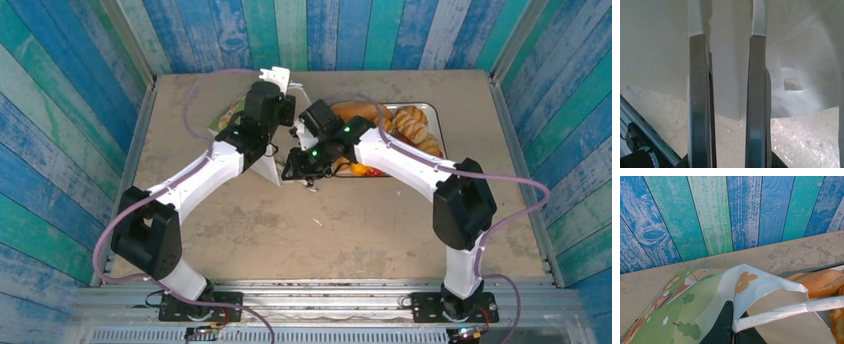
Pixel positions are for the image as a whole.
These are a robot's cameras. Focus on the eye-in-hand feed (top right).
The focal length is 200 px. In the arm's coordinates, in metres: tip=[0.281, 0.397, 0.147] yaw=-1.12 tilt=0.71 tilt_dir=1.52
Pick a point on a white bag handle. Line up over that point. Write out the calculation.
White bag handle: at (843, 150)
Where the gripper would land: (811, 107)
Gap right in the image ≈ 0.033 m
Gap up in the image ≈ -0.038 m
Image right, in the arm's axes = (cos(yaw), sin(yaw)) = (cos(-1.12), sin(-1.12)) = (0.436, -0.900)
Image up, in the arm's axes = (-sin(yaw), cos(yaw)) = (0.900, 0.436)
Move = gap right × image right + gap up × image up = 0.033 × (0.436, -0.900) + (-0.038) × (0.900, 0.436) = (-0.020, -0.046) m
Target = tip + move = (0.281, 0.397) + (-0.020, -0.046) = (0.261, 0.351) m
Length of the move = √((-0.020)² + (-0.046)²) = 0.050 m
Already lined up (within 0.02 m)? 0.050 ≥ 0.02, so no
